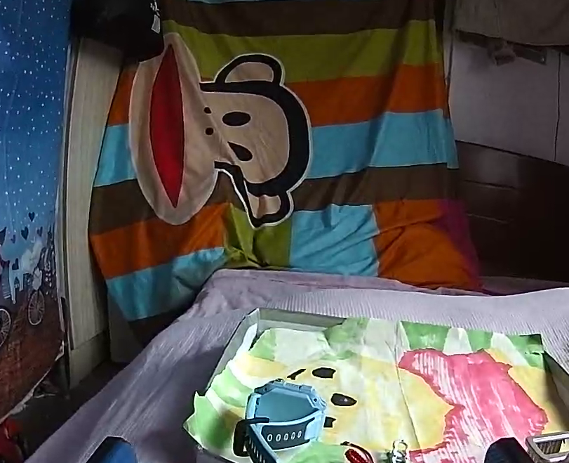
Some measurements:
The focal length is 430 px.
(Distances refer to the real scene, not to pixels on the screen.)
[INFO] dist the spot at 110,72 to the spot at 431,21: 125 cm.
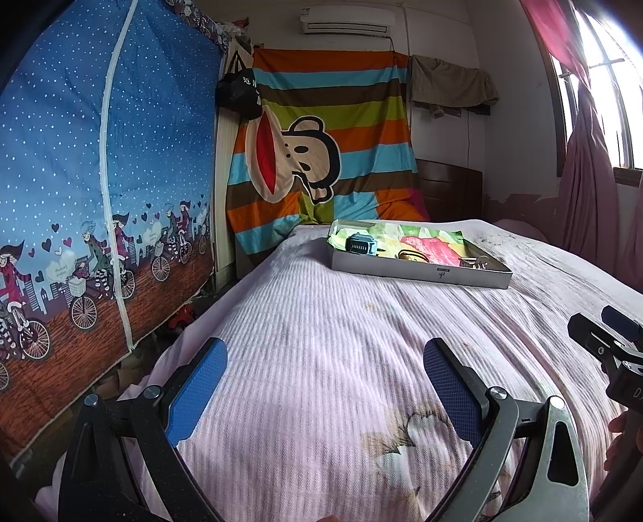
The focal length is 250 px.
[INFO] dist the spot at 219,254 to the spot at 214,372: 144 cm.
